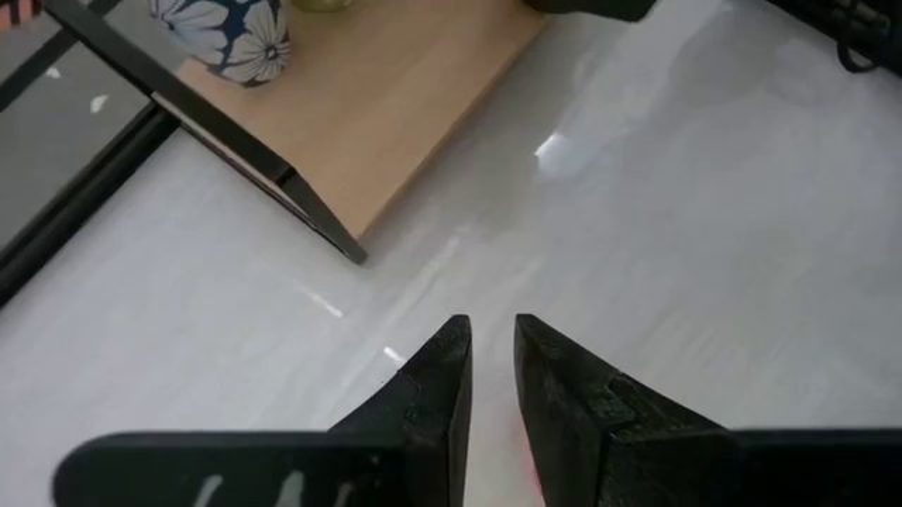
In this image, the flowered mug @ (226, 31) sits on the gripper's left.
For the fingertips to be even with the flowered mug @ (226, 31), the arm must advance 0.209 meters.
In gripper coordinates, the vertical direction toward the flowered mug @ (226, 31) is up.
